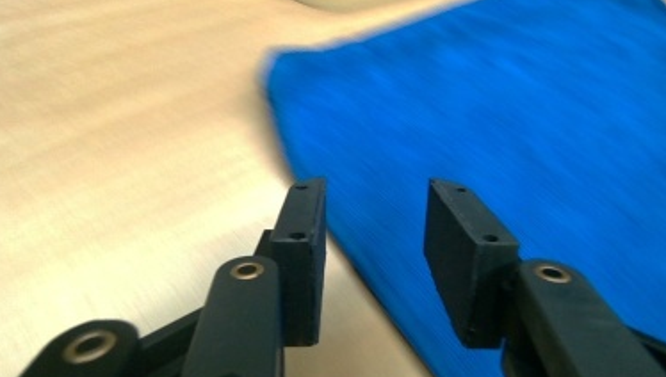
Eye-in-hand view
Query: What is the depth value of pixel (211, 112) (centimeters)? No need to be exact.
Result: around 15 cm
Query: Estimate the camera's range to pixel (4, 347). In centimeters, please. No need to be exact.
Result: around 10 cm
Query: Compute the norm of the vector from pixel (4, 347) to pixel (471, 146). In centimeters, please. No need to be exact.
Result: around 17 cm
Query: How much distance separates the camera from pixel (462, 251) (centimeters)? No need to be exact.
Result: around 8 cm
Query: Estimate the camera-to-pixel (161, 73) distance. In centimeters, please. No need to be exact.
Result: around 16 cm
